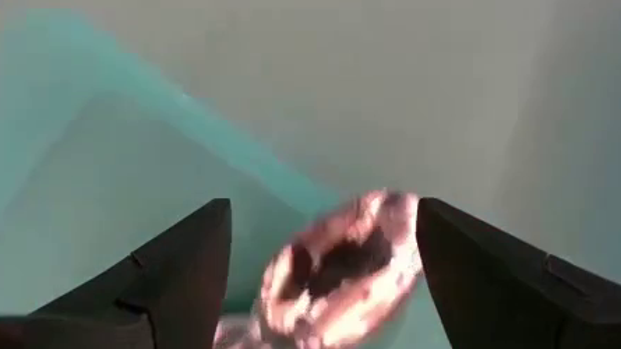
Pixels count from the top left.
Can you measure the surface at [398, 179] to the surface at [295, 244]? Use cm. The actual distance between the surface at [398, 179] and the surface at [295, 244] is close to 8.4 cm.
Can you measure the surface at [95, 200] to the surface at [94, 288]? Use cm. The actual distance between the surface at [95, 200] and the surface at [94, 288] is close to 13.1 cm.
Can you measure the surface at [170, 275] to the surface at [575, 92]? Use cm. The actual distance between the surface at [170, 275] and the surface at [575, 92] is close to 22.1 cm.
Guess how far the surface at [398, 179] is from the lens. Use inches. The surface at [398, 179] is at a depth of 8.1 in.
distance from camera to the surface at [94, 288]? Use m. The z-distance from the camera to the surface at [94, 288] is 0.063 m.
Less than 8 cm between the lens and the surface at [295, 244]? No
